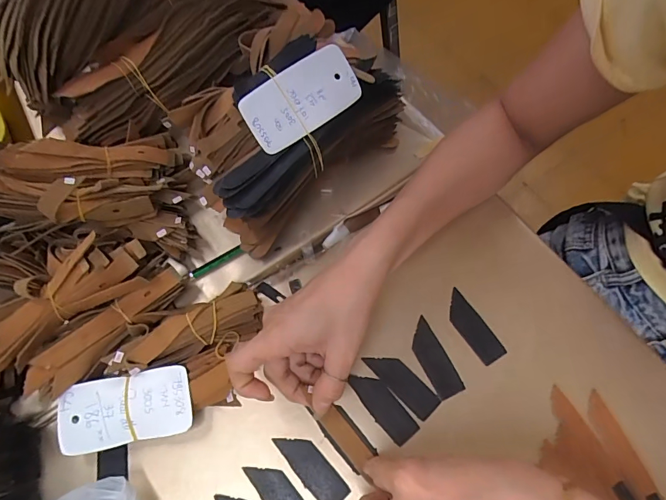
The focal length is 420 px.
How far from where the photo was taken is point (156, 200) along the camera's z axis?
388mm

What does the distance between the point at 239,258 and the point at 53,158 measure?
0.185 metres

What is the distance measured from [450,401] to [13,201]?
1.282 feet

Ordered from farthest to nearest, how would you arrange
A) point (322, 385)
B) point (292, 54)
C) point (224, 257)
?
point (224, 257) > point (292, 54) > point (322, 385)

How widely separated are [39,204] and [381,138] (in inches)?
12.25

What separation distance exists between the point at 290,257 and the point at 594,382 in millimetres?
270

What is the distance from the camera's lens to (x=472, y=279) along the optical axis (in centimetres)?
37.0

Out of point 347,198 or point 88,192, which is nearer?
point 88,192

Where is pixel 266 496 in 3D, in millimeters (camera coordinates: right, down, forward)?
(-50, 185, 310)

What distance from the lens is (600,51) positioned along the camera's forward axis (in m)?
0.254

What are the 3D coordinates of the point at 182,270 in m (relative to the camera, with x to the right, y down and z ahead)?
(-0.142, 0.020, 0.388)

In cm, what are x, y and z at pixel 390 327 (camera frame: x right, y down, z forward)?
(4.9, 6.6, 35.7)

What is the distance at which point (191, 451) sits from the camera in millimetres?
324

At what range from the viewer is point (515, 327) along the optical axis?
35.3 cm

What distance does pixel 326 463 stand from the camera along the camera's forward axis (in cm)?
31.9

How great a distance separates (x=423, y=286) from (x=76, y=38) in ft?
1.305

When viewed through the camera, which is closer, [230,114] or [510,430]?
[510,430]

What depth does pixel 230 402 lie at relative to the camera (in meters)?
0.339

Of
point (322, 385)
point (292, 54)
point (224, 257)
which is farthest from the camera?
point (224, 257)

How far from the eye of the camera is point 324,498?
0.309m

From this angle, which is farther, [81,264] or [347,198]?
[347,198]

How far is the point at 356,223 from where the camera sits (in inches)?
16.02

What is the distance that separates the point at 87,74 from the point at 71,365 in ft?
0.913
